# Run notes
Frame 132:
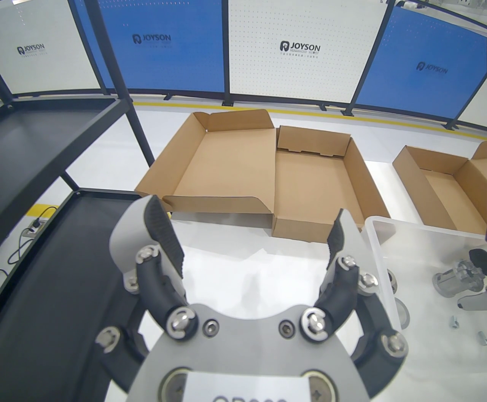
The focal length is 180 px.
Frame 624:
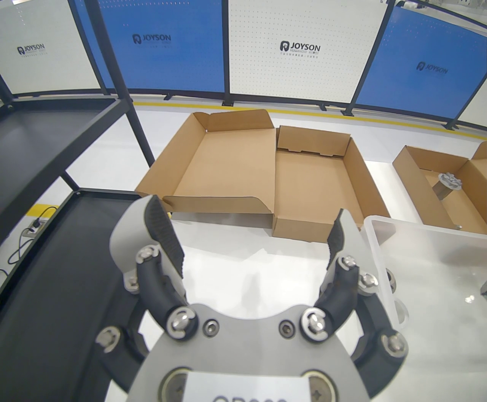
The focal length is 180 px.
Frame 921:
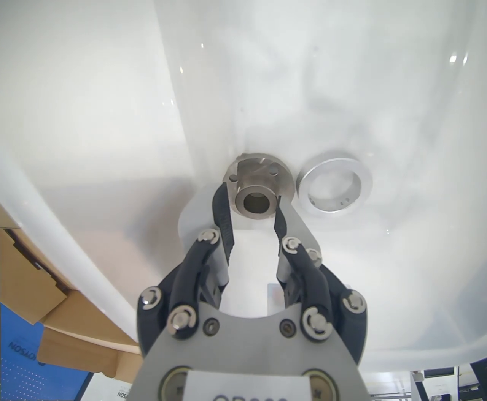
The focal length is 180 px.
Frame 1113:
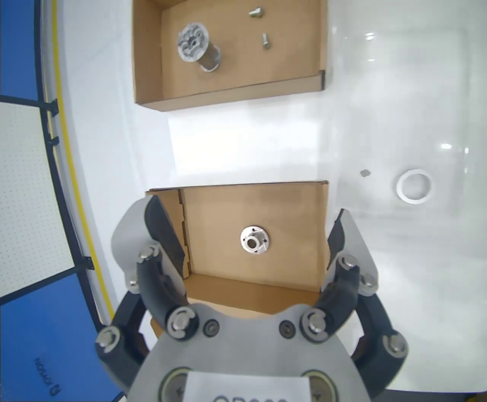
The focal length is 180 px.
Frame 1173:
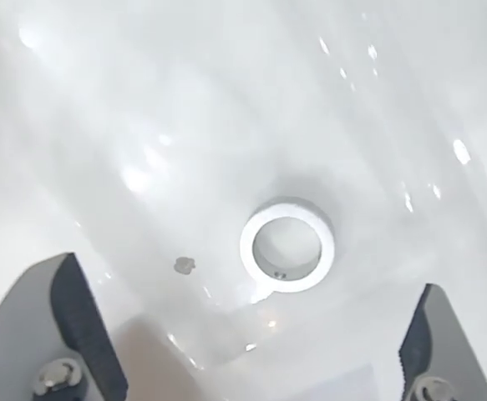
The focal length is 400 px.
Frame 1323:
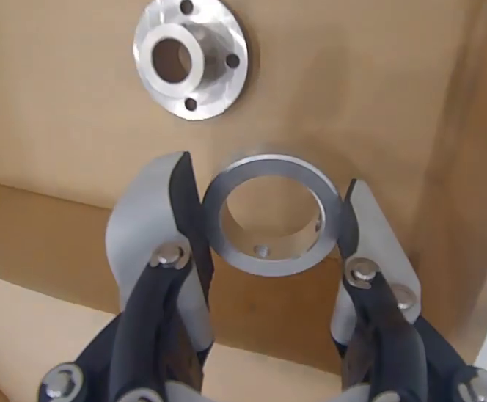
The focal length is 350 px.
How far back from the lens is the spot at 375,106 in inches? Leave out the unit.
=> 6.0
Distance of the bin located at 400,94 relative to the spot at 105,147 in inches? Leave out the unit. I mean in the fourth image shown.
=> 49.7
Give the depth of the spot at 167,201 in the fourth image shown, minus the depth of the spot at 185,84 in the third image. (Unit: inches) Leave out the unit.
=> 10.7
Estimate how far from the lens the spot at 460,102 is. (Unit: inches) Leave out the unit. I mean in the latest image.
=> 5.4
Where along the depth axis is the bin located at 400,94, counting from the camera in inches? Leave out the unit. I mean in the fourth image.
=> 9.1
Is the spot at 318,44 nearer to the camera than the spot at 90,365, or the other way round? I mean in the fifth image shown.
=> spot at 90,365
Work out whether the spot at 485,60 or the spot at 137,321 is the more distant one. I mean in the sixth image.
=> spot at 485,60
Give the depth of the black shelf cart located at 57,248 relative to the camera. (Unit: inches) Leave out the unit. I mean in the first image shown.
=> 21.1
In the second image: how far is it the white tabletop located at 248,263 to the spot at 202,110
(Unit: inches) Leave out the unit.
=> 78.7
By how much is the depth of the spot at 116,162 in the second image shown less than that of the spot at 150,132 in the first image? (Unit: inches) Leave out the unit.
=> 12.5
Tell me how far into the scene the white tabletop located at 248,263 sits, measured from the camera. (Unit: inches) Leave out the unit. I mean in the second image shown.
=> 12.9
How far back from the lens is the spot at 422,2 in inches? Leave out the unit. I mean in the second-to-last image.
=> 7.1
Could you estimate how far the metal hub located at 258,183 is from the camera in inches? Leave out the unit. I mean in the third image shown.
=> 5.0
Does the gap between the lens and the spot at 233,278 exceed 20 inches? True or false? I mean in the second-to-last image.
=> false
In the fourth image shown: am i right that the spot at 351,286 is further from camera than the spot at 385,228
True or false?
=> false
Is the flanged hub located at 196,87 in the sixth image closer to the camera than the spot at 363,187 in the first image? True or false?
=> true
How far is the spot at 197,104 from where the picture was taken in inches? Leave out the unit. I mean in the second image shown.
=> 79.6
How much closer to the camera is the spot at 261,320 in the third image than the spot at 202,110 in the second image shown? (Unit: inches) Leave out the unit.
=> 74.1
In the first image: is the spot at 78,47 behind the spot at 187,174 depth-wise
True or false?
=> true
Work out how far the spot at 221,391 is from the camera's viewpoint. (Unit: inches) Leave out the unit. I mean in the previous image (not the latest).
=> 9.6
